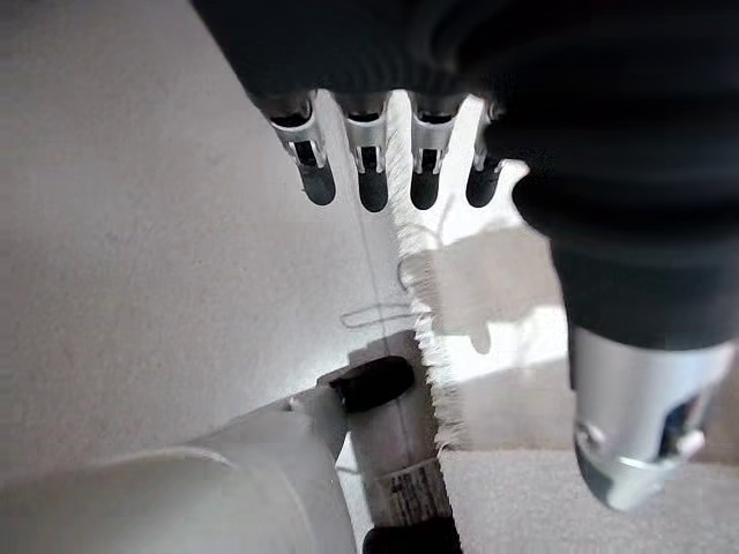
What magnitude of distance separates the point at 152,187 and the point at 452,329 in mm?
625

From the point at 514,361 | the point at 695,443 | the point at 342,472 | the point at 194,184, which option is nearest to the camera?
the point at 695,443

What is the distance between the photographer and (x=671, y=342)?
0.065m

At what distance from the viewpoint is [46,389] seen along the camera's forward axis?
0.620 m

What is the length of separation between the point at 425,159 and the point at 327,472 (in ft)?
0.818

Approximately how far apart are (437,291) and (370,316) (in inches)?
9.78

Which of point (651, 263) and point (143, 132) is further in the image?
point (143, 132)

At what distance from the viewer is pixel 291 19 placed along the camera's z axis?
0.063 meters

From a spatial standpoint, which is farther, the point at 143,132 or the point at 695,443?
the point at 143,132

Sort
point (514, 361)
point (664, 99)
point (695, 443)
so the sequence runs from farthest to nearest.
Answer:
point (514, 361)
point (695, 443)
point (664, 99)

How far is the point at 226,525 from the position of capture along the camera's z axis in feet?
0.561

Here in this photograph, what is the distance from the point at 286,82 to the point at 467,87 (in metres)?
0.037

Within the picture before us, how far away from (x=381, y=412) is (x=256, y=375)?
0.223 meters

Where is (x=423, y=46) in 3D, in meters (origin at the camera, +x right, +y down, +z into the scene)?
(0.008, -0.043, 0.062)

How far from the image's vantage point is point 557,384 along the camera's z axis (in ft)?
1.105

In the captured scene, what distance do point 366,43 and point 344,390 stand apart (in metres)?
0.531

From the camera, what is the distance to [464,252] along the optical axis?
0.390 m

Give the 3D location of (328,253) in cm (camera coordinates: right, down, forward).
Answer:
(-8.9, -8.0, 65.3)

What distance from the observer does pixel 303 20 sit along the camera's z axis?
2.46 inches

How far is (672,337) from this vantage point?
0.064m

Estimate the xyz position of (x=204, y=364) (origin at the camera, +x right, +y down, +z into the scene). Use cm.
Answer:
(-29.7, 11.5, 62.4)

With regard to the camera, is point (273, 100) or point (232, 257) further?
point (232, 257)

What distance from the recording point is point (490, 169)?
0.157 metres
